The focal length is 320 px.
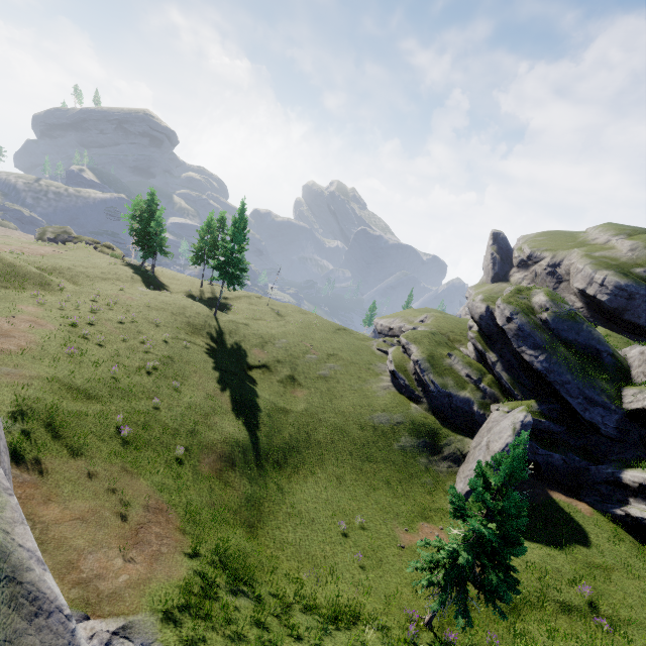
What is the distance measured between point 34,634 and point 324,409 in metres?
31.0

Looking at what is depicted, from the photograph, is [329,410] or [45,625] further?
[329,410]

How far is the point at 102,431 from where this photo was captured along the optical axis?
17625 mm

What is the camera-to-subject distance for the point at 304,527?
826 inches

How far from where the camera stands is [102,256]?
56.7 m

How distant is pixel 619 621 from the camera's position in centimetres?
1708

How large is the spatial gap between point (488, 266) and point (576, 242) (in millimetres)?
15133

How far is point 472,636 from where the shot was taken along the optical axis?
16188 mm

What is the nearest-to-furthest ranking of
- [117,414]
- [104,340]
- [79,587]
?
[79,587] → [117,414] → [104,340]

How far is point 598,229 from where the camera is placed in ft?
199

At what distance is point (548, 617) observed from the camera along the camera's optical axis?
696 inches

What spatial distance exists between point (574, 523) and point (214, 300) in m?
50.5

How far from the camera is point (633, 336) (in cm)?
4588

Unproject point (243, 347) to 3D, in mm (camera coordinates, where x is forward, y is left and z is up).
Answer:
(38438, 9429, -2943)

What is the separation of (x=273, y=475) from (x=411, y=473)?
12.3 meters

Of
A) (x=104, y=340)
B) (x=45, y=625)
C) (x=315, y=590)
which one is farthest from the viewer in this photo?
(x=104, y=340)

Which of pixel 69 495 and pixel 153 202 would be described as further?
pixel 153 202

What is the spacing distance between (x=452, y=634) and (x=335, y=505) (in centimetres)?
987

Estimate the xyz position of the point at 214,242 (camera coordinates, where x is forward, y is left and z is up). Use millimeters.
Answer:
(58156, 19537, 14448)

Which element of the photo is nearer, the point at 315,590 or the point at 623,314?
the point at 315,590

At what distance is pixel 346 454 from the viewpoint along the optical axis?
28.8m

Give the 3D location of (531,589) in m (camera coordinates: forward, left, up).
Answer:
(18.95, -12.23, -15.67)

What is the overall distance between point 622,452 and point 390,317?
39.3m
